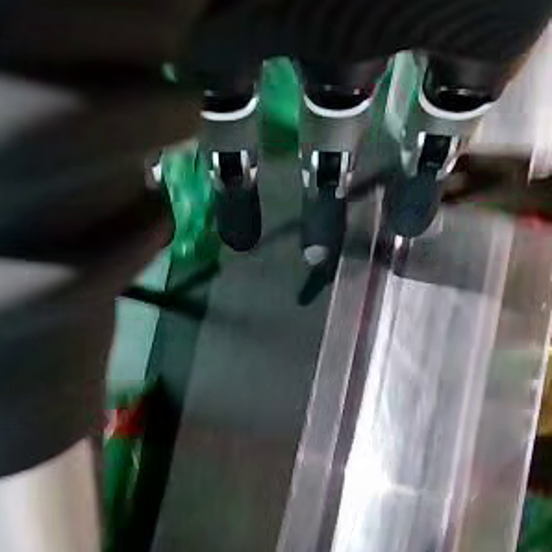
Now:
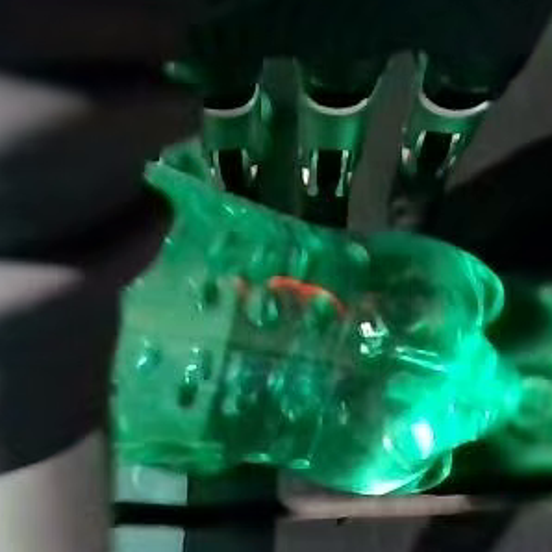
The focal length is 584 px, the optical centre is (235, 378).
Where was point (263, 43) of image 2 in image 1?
on the gripper
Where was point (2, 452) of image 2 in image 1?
on the gripper
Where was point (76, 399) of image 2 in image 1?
on the gripper
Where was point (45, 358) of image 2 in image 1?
on the gripper
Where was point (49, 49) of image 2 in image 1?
on the gripper
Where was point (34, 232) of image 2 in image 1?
on the gripper
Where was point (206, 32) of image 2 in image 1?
on the gripper
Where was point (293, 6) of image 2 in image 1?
on the gripper
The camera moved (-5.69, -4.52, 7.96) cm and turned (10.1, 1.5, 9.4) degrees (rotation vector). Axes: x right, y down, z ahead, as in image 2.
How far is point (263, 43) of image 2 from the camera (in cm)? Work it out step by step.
In image 1: it moves with the camera, so can't triangulate
Depth ≈ 8.1 cm
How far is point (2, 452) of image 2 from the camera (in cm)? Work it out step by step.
In image 1: it moves with the camera, so can't triangulate
Depth ≈ 7.3 cm
